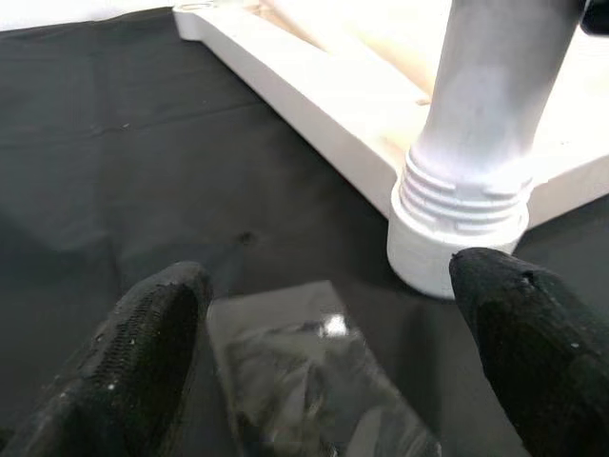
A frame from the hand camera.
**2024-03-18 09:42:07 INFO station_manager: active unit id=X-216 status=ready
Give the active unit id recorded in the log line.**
The active unit id is X-216.

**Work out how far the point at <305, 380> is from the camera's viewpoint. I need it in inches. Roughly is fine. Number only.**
6

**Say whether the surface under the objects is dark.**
Yes, it is dark.

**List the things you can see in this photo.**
Two black gripper fingers, a dark shiny block-shaped object, a white cylinder with a ridged base, and a pale tray-like object on a dark surface.

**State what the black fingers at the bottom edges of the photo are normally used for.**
Gripping and picking up objects.

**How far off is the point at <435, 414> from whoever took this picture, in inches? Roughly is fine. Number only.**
6

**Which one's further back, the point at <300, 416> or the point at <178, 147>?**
point at <178, 147>

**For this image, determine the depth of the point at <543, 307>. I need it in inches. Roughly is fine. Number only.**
3

